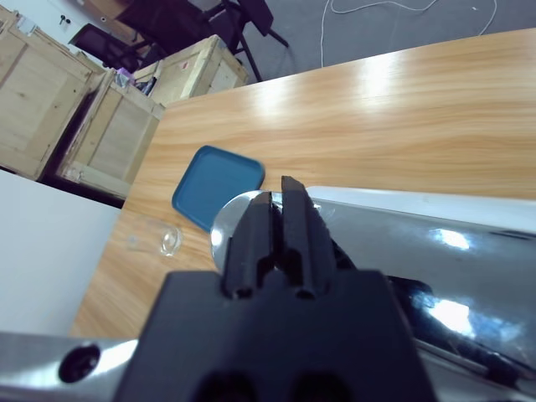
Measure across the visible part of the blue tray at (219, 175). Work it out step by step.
True size ≈ 16.6 cm
Edge pixels: (197, 223), (236, 154)
Size in pixels = √((236 - 197)² + (223 - 154)²) = 79 px
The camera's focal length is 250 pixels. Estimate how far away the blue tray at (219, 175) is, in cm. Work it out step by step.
Distance from the camera = focal length × true size / size in pixels = 250 × 16.6 / 79 = 52.5 cm
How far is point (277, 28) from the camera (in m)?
1.955
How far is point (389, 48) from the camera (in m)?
1.330
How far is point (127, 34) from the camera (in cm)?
297.5
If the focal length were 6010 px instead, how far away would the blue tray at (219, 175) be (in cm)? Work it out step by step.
Distance from the camera = focal length × true size / size in pixels = 6010 × 16.6 / 79 = 1262.9 cm
